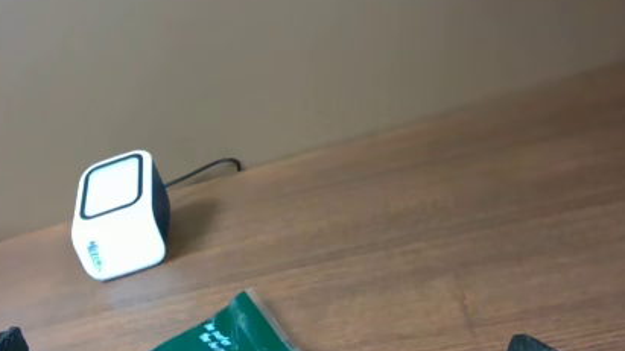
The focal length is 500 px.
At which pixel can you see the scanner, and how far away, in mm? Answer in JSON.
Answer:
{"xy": [120, 215], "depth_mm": 477}

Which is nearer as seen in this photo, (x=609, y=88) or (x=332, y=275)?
(x=332, y=275)

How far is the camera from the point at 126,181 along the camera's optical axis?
51.4cm

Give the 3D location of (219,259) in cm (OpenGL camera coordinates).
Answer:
(-9.2, -8.2, -47.9)

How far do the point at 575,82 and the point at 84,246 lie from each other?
57.5 centimetres

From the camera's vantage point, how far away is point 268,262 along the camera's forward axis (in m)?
0.45

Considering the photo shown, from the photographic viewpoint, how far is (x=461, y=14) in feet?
1.88

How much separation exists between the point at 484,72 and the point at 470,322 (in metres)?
0.37

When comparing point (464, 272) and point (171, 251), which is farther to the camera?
point (171, 251)

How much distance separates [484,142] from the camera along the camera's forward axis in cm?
53.8

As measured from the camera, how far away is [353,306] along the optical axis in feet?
1.22

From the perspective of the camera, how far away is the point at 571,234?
14.93 inches

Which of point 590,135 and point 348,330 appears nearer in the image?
point 348,330

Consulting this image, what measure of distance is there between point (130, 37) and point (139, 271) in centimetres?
27.3

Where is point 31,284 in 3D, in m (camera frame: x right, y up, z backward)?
(-0.323, -0.126, -0.534)

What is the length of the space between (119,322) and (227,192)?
0.22 meters

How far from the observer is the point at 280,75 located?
0.59 meters

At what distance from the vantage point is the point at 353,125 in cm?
62.9
